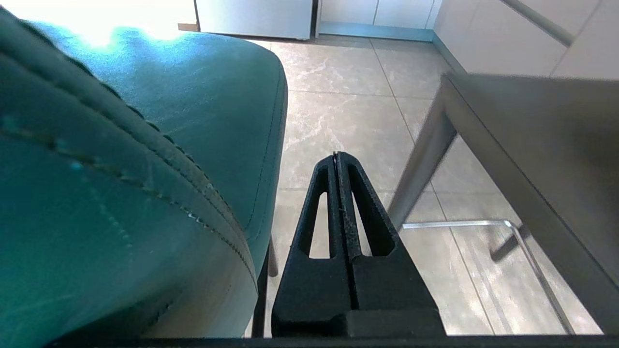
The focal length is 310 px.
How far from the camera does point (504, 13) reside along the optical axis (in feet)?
4.921

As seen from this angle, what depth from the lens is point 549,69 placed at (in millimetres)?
1194

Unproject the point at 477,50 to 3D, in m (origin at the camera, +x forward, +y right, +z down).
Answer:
(1.721, 0.924, -0.694)

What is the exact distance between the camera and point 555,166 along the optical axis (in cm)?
33.7

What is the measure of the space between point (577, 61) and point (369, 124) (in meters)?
0.751

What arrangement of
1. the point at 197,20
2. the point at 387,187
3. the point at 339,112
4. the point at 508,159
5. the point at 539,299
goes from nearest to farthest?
the point at 508,159
the point at 539,299
the point at 387,187
the point at 339,112
the point at 197,20

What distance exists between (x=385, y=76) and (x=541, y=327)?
1269mm

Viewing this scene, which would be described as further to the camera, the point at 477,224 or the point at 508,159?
the point at 477,224

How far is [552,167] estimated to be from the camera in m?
0.337

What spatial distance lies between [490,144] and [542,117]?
0.071 m

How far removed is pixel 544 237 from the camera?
32.7cm

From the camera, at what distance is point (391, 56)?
1.825 m

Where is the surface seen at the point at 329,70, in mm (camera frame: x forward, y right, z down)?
(1649, 97, -553)

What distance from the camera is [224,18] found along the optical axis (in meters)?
1.857

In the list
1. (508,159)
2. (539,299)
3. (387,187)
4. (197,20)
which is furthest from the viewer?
(197,20)

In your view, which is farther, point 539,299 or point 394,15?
point 394,15

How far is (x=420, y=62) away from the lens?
181.5 centimetres

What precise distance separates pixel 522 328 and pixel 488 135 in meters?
0.689

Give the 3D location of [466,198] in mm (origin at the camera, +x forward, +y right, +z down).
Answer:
(1122, 562, 85)

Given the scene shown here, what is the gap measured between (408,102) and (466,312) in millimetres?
994

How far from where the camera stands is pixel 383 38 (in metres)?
1.984

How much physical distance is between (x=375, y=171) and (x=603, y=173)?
844 millimetres

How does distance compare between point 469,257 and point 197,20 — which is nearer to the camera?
point 469,257
